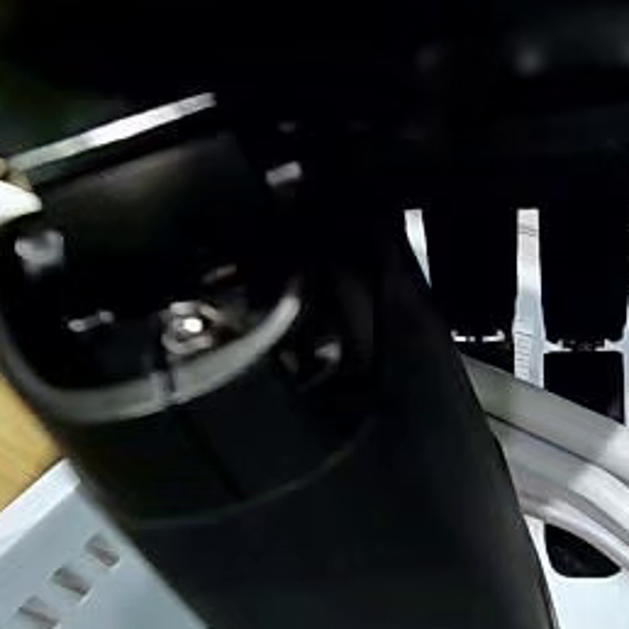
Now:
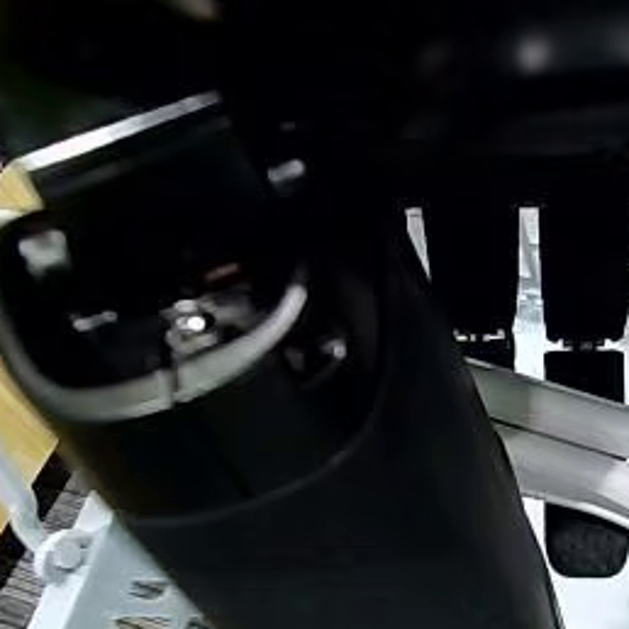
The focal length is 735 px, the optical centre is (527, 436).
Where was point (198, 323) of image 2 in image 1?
moved
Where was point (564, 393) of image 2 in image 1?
moved
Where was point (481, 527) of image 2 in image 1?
on the gripper
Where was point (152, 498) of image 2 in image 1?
on the gripper
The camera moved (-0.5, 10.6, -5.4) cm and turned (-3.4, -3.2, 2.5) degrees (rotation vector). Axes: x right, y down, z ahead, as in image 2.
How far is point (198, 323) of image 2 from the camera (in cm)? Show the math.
In image 1: it moved, so can't triangulate
Estimated depth ≈ 5.6 cm
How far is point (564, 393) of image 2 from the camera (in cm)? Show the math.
In image 1: it moved, so can't triangulate
Estimated depth ≈ 9.7 cm
